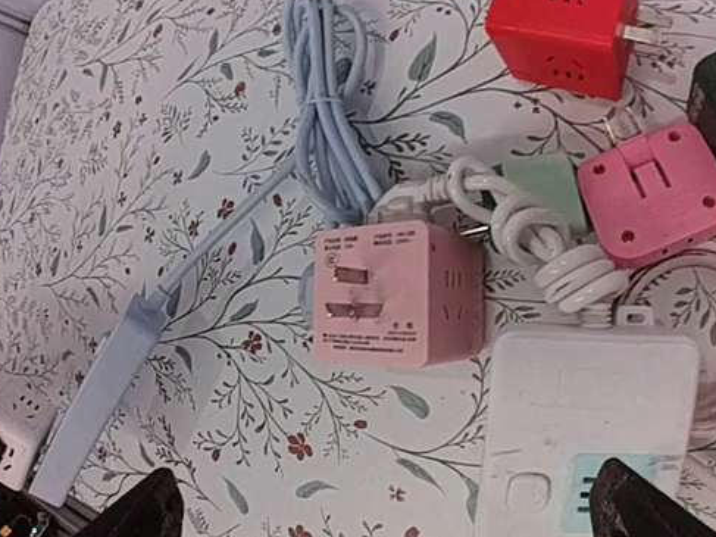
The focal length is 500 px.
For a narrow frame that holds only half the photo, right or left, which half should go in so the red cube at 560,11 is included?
right
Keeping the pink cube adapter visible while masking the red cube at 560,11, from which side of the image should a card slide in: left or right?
right
